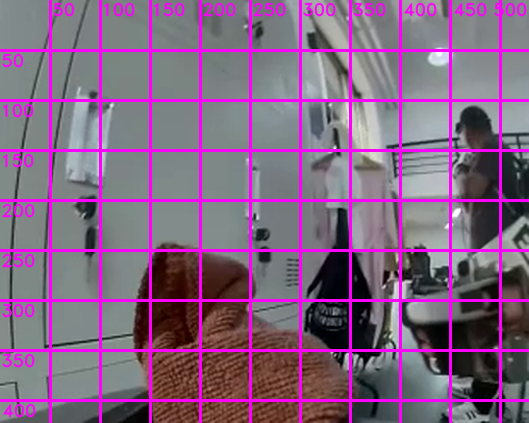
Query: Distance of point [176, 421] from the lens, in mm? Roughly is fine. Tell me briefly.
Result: Point [176, 421] lies at roughly 57 mm from the camera.
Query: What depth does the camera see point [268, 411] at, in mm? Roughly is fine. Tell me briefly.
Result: Seen from the camera, point [268, 411] lies at a depth of 61 mm.
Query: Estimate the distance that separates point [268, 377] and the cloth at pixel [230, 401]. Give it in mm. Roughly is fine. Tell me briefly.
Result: As the crow flies, point [268, 377] to the cloth at pixel [230, 401] is 13 mm.
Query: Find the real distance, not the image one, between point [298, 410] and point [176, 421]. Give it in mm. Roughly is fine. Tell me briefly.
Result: The segment joining point [298, 410] and point [176, 421] has a length of 36 mm.
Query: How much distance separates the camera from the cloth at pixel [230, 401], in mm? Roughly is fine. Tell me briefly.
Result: The cloth at pixel [230, 401] has a depth from the camera of 61 mm.
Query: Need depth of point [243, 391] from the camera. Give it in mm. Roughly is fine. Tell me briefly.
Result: The range from the camera to point [243, 391] is 63 mm.
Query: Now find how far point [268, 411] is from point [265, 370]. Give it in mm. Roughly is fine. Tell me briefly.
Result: Straight-line distance, point [265, 370] to point [268, 411]: 12 mm.
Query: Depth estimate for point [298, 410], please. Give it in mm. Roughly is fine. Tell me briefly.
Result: Point [298, 410] is at a depth of 63 mm.
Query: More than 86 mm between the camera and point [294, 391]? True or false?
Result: False.
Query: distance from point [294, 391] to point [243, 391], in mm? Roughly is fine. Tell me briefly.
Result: The real-world distance between point [294, 391] and point [243, 391] is approximately 15 mm.
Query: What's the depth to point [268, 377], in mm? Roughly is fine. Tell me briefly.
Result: The range from the camera to point [268, 377] is 67 mm.
